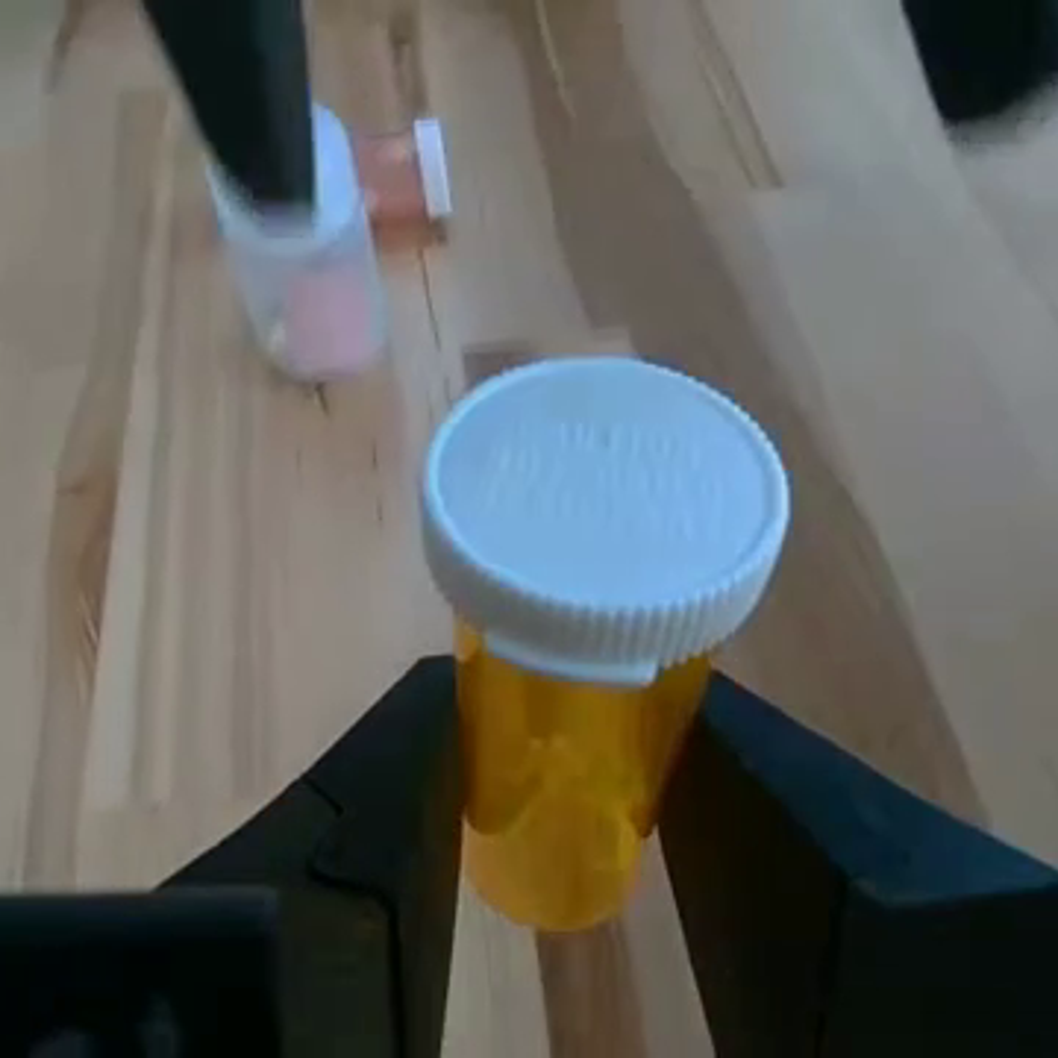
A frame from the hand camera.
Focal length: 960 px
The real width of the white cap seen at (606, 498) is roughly 2.6cm.
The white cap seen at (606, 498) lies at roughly 7.0cm from the camera.
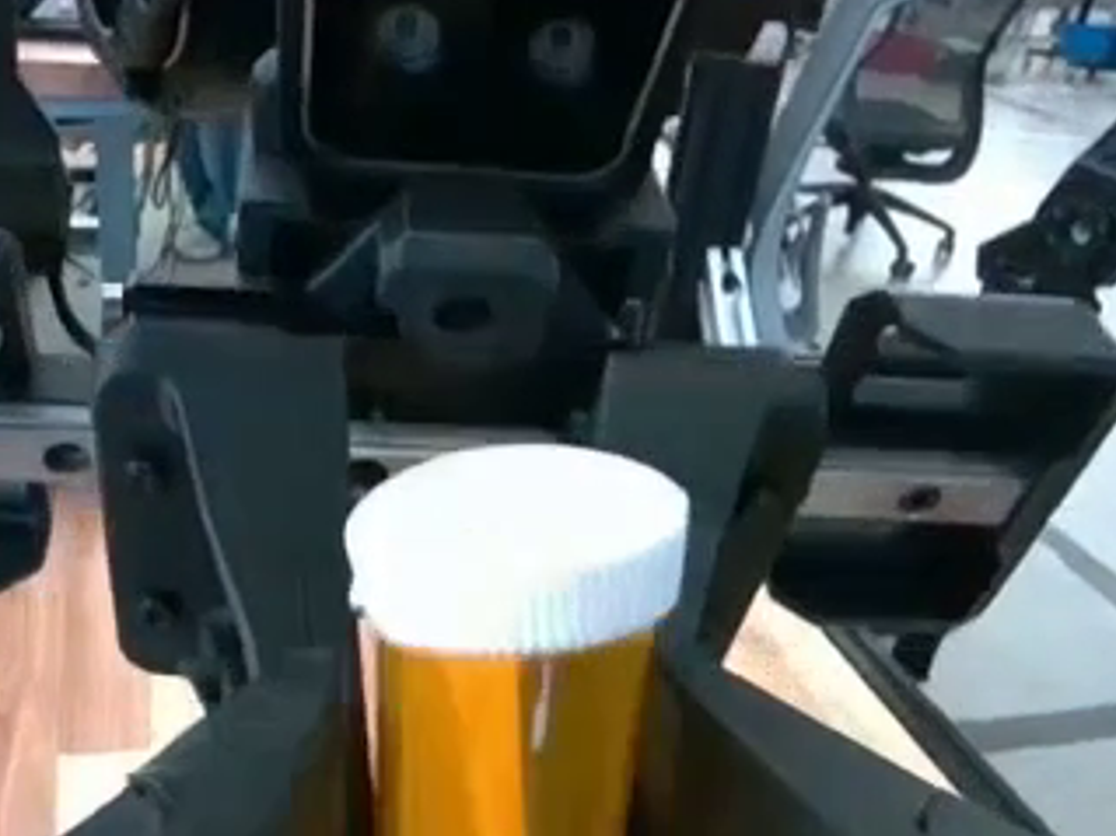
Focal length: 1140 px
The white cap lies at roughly 9.2cm from the camera.
